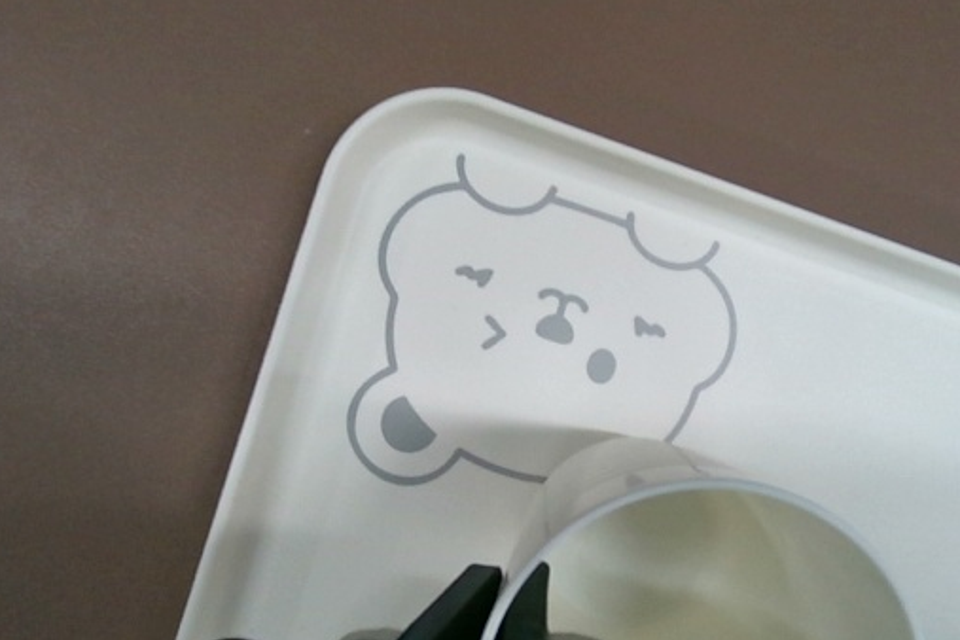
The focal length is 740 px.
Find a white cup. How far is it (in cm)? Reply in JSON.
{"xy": [680, 561], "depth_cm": 20.4}
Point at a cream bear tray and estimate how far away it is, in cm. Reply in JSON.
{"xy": [521, 288], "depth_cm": 20.3}
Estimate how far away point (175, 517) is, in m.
0.190
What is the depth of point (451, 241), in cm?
20.0
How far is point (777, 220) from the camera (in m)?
0.211
